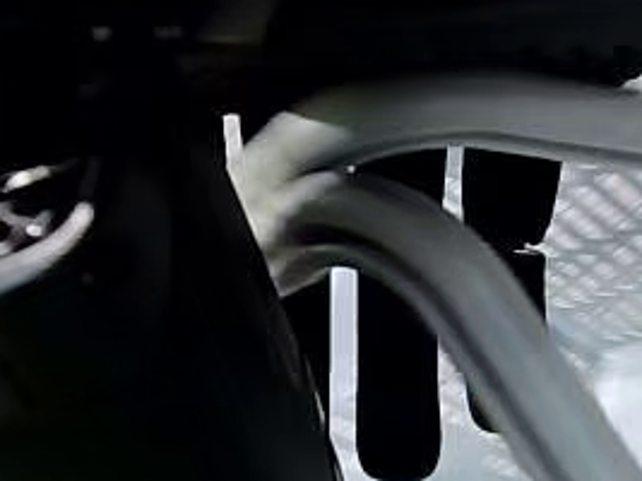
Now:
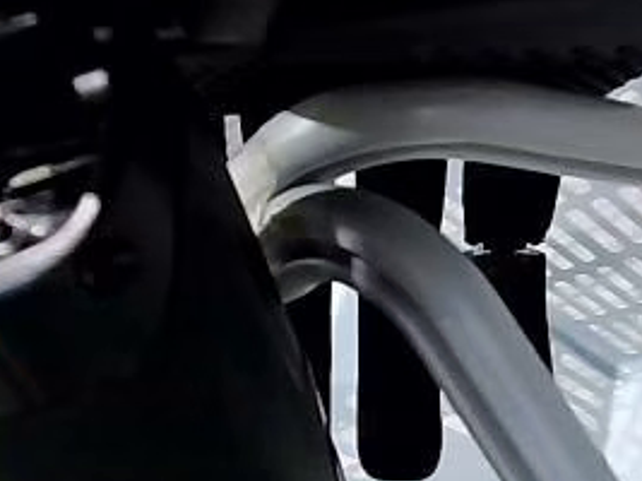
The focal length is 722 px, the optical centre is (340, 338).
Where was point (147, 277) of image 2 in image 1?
on the gripper
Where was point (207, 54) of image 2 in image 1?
on the gripper
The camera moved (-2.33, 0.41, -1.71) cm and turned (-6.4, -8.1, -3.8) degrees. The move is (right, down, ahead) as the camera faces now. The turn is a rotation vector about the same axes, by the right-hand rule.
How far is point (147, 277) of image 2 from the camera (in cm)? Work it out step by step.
Match in image 1: it moves with the camera, so can't triangulate
Depth: about 5.3 cm
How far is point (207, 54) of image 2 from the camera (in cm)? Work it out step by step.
Match in image 1: it moves with the camera, so can't triangulate
Depth: about 5.8 cm
